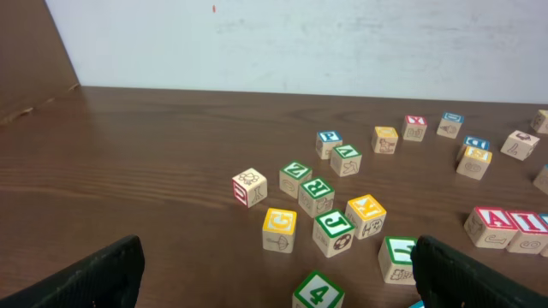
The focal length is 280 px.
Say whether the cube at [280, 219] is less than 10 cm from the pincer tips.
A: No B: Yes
A

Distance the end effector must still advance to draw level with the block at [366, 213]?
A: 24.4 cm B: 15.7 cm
B

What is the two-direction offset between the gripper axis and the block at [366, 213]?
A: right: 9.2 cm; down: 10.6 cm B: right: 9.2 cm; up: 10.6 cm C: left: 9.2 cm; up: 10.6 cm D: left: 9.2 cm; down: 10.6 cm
A

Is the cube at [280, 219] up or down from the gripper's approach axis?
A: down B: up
A

